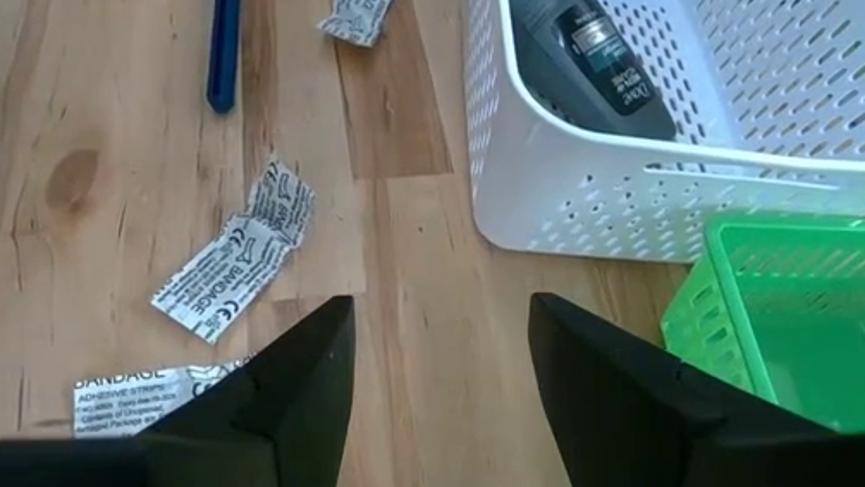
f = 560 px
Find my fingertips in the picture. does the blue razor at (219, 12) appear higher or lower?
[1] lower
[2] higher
[2] higher
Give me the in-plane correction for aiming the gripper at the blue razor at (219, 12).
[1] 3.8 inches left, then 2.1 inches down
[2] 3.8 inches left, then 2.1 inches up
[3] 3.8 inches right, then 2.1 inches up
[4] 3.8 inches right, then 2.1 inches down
[2] 3.8 inches left, then 2.1 inches up
